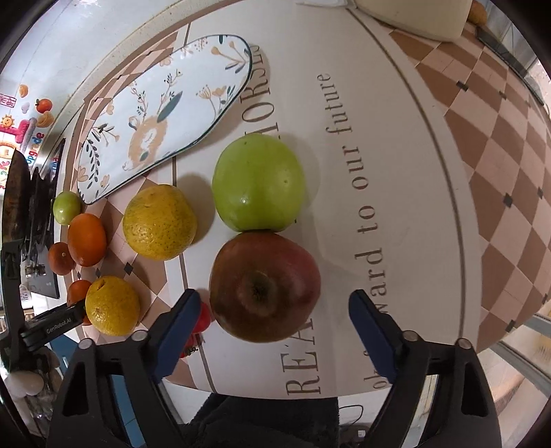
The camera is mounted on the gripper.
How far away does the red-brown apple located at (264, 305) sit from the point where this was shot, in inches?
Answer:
Close to 3.6 inches.
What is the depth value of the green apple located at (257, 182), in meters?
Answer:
0.105 meters, roughly.
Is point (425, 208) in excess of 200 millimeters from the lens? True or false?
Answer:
False.
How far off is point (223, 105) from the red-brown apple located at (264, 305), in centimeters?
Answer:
Around 15.7 centimeters.
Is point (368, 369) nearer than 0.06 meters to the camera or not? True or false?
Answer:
False.
